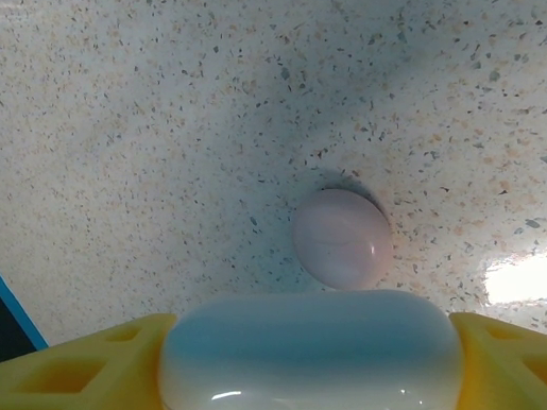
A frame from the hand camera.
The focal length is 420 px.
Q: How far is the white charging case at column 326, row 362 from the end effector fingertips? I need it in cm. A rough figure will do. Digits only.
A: 2
